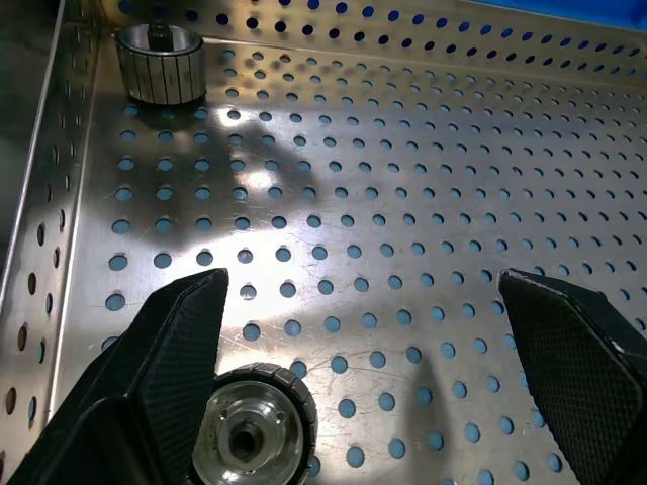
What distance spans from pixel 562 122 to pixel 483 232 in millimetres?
119

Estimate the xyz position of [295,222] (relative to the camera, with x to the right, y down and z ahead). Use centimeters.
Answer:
(-1.0, -0.8, 17.0)

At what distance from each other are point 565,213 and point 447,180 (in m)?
0.069

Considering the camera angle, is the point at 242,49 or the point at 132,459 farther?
the point at 242,49

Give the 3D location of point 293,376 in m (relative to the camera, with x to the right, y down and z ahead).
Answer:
(-0.008, 0.041, 0.120)

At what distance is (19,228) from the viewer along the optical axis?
0.110 meters

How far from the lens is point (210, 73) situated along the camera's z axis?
0.661ft

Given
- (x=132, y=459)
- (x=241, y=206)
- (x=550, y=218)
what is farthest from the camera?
(x=550, y=218)

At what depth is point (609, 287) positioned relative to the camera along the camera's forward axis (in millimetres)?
194

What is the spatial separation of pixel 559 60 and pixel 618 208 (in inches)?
4.16

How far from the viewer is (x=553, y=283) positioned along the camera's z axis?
0.084 metres

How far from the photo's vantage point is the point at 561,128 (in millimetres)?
247

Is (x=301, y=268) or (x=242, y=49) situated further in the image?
(x=242, y=49)

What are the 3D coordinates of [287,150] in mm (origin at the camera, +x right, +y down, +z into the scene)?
(-15, -44, 187)

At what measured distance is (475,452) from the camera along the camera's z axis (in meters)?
0.143

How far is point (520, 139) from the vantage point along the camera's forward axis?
0.232m

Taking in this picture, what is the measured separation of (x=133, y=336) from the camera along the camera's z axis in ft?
0.218

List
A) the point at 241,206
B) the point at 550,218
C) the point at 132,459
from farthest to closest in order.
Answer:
1. the point at 550,218
2. the point at 241,206
3. the point at 132,459

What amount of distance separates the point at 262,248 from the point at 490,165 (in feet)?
0.445

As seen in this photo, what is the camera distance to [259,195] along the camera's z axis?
0.563 ft

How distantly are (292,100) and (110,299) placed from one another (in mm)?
130

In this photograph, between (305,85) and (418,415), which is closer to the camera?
(418,415)

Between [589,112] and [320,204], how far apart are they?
8.29 inches
